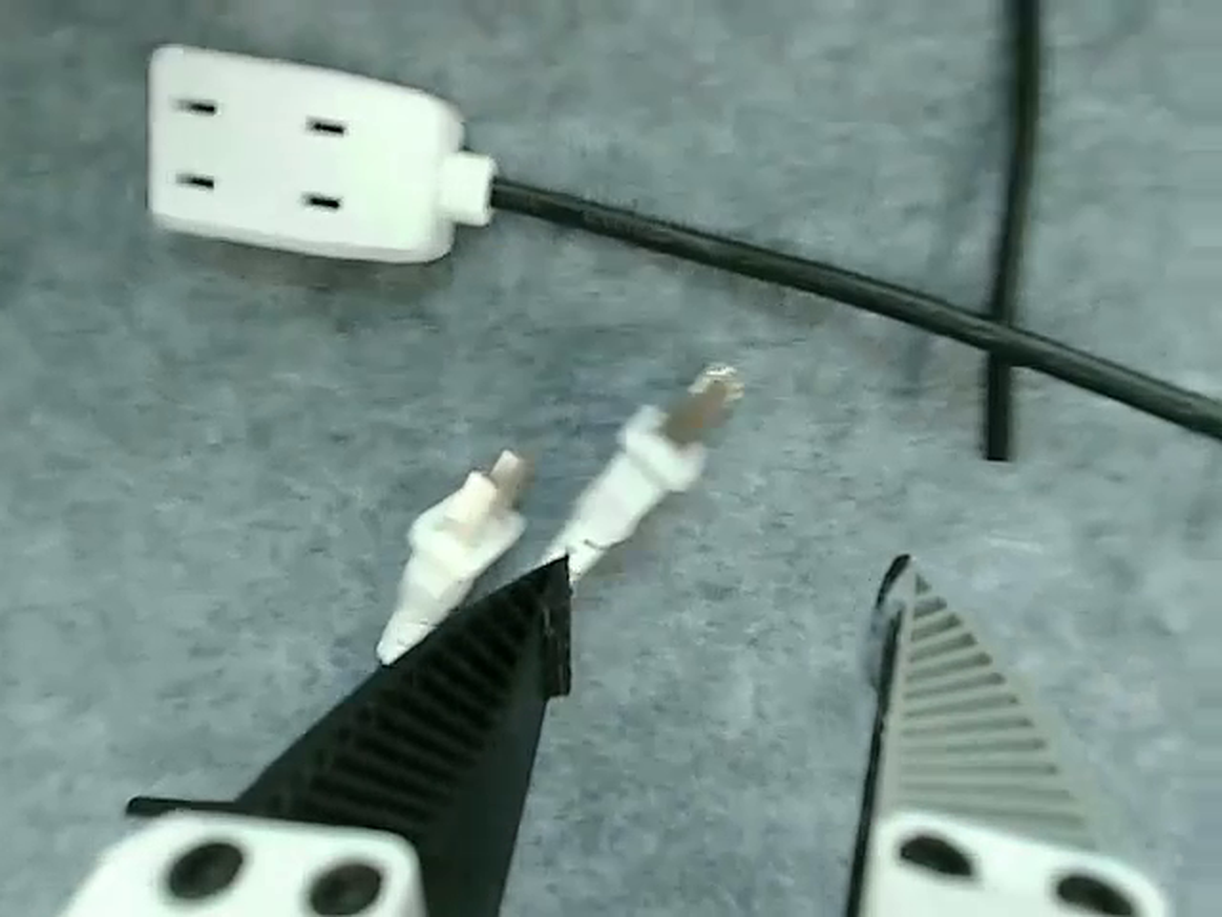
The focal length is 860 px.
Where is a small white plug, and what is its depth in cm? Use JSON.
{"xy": [461, 535], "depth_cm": 15.2}
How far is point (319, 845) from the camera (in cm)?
7.5
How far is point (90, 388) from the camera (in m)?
0.180
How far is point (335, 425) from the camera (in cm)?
17.3
